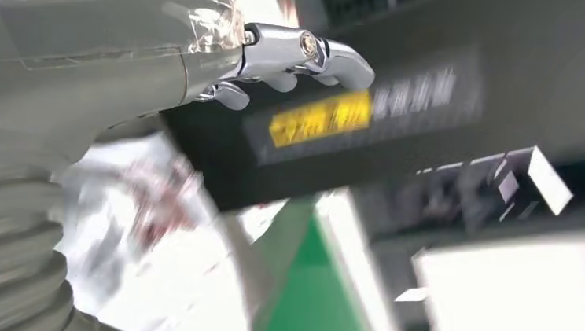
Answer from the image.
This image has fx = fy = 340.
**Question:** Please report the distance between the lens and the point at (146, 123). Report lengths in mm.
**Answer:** 315 mm.

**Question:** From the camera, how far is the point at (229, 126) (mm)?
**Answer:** 313 mm.

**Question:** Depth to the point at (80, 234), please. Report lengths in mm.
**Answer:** 235 mm.

